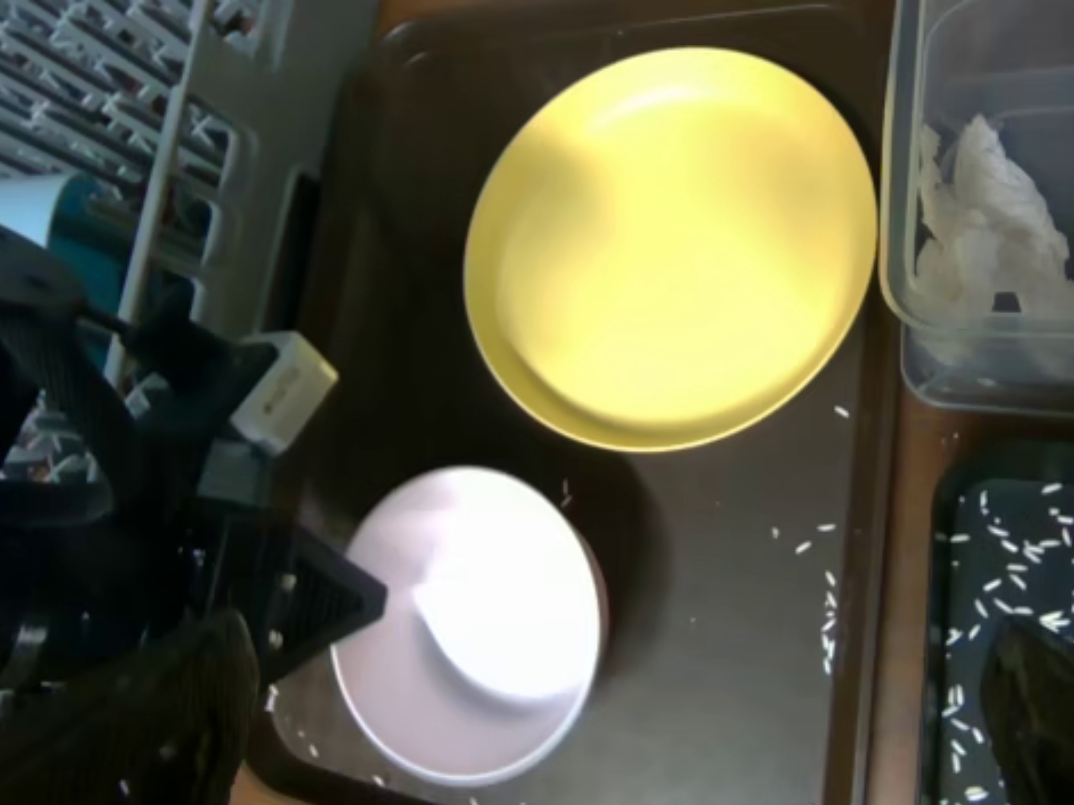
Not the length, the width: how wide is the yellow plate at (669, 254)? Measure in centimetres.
18.9 cm
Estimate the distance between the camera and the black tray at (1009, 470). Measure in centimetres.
27.5 cm
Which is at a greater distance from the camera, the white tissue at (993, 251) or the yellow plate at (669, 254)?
The yellow plate
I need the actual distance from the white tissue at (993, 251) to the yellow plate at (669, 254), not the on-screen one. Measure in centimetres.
13.3 cm
